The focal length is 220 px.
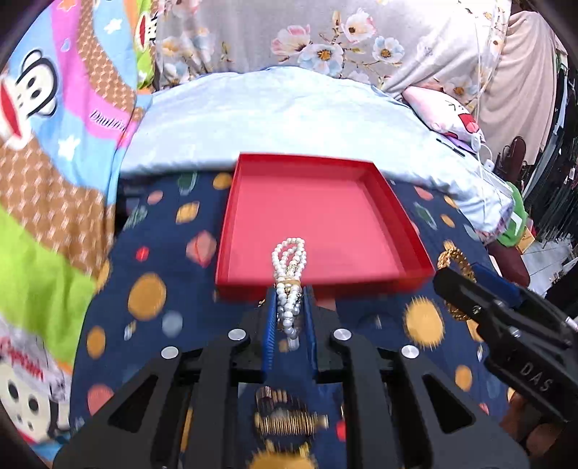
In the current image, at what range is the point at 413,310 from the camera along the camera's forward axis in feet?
0.766

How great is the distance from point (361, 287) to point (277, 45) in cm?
107.2

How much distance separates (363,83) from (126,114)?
42.02 inches

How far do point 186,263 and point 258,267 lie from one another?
90 millimetres

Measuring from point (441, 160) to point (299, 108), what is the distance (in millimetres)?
447

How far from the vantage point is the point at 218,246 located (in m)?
0.273

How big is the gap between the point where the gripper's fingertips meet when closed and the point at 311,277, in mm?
130

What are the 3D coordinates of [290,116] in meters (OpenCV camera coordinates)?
(0.004, -0.304, 0.517)

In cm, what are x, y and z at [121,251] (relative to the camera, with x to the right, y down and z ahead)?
(-23.8, 2.4, 24.9)

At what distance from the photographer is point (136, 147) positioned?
0.358 metres

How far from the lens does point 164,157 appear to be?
341 mm

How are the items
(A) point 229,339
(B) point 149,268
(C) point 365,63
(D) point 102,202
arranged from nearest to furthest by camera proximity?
(A) point 229,339, (B) point 149,268, (D) point 102,202, (C) point 365,63

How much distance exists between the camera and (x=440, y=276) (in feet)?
0.360

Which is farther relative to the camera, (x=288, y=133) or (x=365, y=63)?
(x=365, y=63)

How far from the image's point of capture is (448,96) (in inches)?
29.05

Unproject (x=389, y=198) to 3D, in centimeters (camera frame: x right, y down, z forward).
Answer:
(15.7, -5.6, 31.9)

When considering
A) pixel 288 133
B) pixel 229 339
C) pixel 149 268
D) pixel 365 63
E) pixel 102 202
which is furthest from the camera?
pixel 365 63

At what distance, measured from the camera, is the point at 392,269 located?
0.275m

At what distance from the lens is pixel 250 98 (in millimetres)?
613

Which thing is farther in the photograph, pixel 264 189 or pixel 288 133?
pixel 288 133

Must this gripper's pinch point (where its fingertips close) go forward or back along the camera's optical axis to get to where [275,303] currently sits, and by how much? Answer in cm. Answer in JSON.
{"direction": "back", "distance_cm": 2.9}

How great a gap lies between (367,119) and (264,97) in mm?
346

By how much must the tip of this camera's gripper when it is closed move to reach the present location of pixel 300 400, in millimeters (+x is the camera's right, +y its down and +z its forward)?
(11, 119, 32)

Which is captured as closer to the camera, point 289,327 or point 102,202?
point 289,327

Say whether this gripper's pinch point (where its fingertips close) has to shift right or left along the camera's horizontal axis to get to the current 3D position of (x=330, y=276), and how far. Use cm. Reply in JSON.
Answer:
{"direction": "right", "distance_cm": 4.9}

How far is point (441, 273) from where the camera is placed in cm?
10.9

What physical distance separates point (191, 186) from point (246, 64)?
87.0cm
